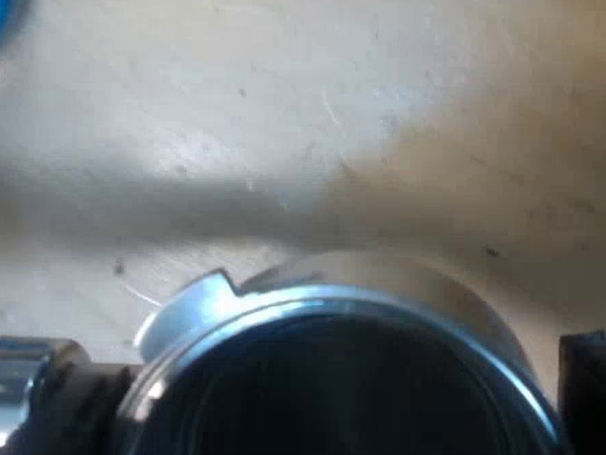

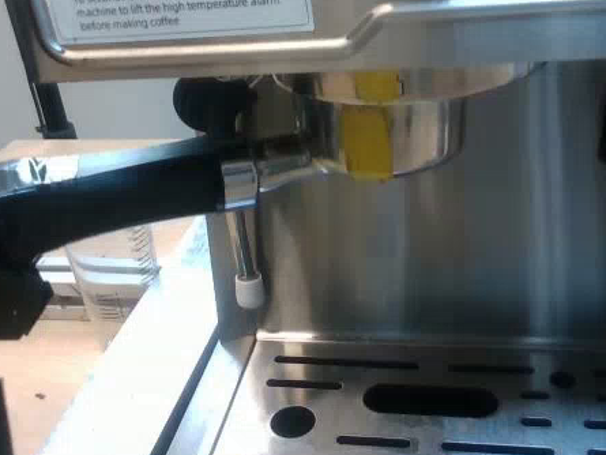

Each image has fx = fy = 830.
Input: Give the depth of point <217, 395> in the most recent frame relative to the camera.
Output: Roughly 37.4 cm.
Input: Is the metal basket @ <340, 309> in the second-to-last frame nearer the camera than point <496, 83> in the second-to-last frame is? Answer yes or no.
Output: Yes.
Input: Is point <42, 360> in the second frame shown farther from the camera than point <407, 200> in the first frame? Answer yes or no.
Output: Yes.
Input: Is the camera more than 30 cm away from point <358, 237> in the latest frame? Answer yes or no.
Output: Yes.
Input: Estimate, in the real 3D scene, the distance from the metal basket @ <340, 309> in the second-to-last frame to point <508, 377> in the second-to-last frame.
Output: Roughly 2.2 cm.
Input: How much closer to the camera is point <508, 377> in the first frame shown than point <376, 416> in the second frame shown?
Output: 24.6 cm.
